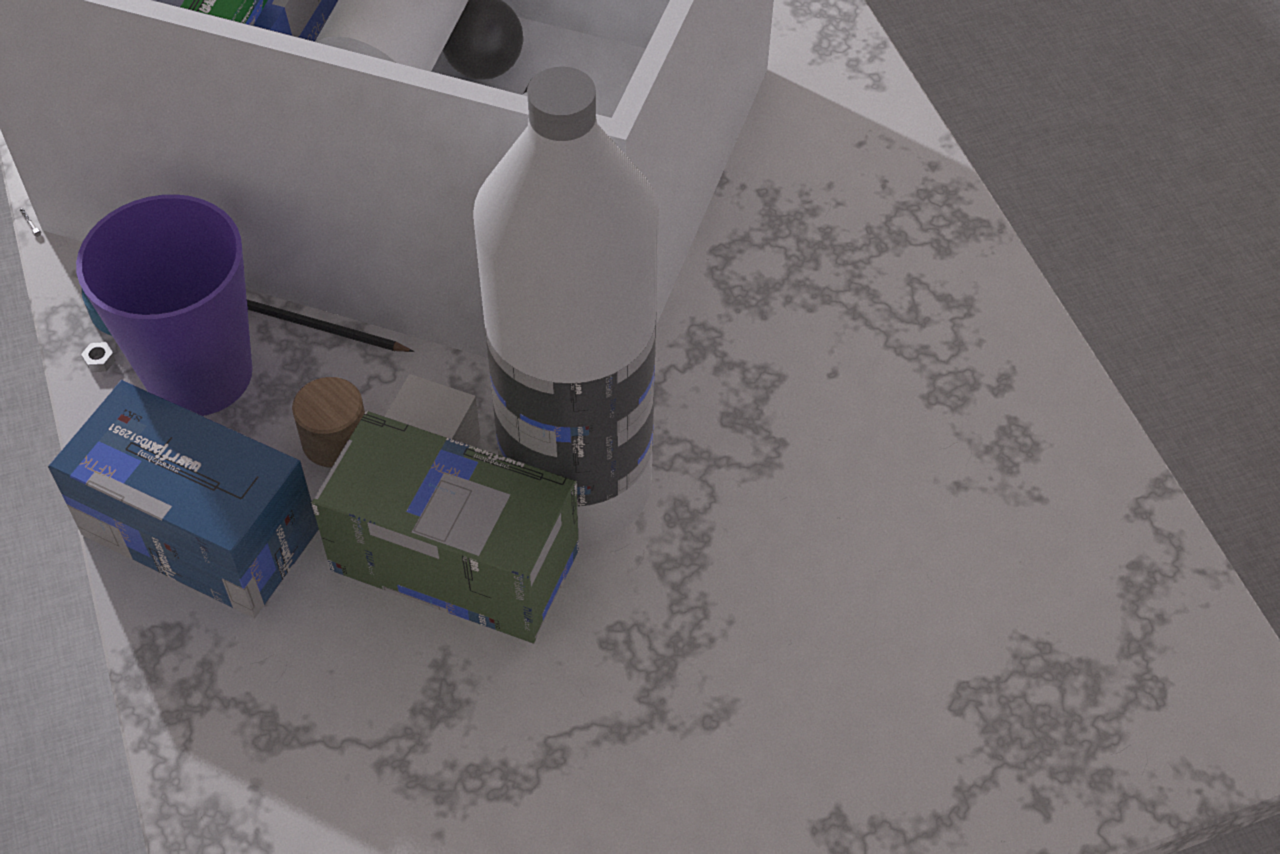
Between the nut at (97, 351) and the pencil at (326, 326), what's the distance?
about 14.0cm
Would the cylinder at (326, 417) be more than 200cm from the camera in this shot? Reply YES or NO.
NO
How far is the ball at (485, 40) from where the picture was taken?
about 114.8cm
Compared to the pencil at (326, 326), how much farther from the lens is the spot at (1116, 305)?
about 123.1cm
